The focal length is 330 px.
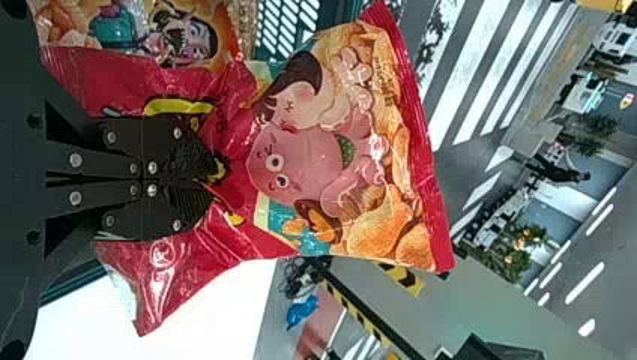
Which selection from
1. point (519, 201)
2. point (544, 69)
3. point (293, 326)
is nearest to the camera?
point (293, 326)

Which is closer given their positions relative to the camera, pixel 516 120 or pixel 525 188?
pixel 516 120

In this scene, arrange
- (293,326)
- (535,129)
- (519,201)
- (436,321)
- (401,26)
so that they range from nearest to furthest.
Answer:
(401,26), (436,321), (293,326), (535,129), (519,201)

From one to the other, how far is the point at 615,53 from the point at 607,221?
189.06 inches

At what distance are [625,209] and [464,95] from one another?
817.5 centimetres

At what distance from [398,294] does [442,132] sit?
171.7 centimetres

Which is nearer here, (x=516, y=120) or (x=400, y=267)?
(x=400, y=267)

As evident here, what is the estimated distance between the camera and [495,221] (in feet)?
28.48

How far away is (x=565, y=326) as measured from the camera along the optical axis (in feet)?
7.84

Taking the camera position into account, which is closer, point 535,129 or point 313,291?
point 313,291

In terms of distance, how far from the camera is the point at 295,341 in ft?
11.32

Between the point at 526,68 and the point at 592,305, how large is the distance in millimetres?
4429

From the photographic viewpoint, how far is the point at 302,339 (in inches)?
140.14

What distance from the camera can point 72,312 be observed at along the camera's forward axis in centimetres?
41.9

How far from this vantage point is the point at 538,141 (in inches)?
218.72

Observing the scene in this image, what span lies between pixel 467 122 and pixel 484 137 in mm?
1164

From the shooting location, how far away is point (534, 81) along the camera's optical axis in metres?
5.04

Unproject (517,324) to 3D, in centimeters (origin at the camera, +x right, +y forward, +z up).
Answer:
(140.6, 228.3, -103.7)

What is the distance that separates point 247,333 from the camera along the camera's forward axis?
0.80 meters

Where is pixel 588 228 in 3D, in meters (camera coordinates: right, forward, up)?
(8.590, 10.287, -1.605)

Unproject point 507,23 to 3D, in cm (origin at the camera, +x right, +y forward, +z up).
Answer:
(175.6, 301.0, 145.4)

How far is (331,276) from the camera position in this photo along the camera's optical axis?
6.018 ft

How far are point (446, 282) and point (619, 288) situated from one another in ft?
15.69
